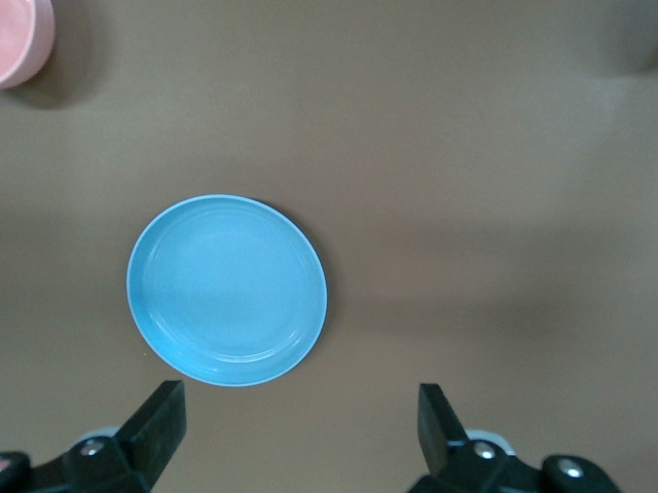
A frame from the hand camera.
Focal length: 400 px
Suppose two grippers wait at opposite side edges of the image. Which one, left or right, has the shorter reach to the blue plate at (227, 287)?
left
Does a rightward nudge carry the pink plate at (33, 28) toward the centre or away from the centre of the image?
toward the centre
